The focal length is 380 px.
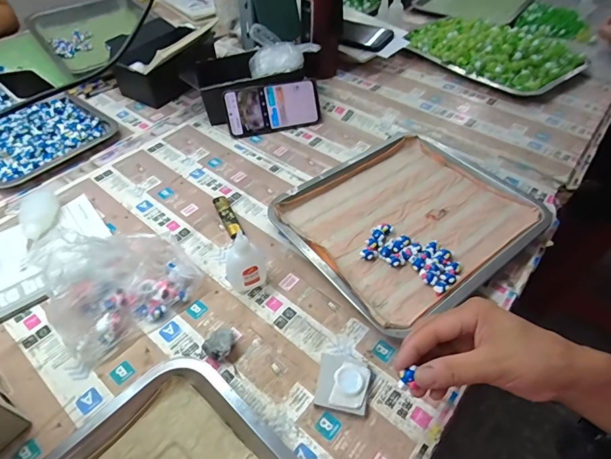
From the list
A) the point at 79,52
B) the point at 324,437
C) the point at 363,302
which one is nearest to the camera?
the point at 324,437

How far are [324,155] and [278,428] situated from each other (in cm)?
40.4

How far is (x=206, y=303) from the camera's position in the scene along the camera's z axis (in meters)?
0.44

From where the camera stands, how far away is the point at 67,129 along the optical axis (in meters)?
0.62

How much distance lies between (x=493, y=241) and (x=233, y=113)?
44.2 cm

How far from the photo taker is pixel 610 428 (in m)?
0.30

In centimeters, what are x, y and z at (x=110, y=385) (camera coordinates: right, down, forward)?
(-19.3, 15.4, 37.6)

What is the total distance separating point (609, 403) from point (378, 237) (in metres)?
0.28

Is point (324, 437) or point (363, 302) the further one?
point (363, 302)

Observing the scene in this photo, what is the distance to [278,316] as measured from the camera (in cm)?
43.1

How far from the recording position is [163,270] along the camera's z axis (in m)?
0.44

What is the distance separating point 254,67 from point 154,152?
22.6 cm

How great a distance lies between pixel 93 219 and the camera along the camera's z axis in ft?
1.70

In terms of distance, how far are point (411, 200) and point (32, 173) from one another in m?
0.56

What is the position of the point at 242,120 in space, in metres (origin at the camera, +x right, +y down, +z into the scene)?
(-0.106, -0.183, 0.641)

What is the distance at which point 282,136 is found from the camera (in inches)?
25.67

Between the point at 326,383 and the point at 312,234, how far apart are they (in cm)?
20.2

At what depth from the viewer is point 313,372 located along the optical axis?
1.265ft

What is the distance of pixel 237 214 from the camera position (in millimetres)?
535

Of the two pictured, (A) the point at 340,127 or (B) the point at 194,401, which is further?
(A) the point at 340,127

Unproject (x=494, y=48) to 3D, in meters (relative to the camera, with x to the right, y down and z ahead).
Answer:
(0.339, -0.323, 0.683)

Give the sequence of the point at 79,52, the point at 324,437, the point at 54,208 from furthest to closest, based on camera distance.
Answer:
the point at 79,52 → the point at 54,208 → the point at 324,437

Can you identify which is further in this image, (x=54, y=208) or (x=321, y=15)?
(x=321, y=15)
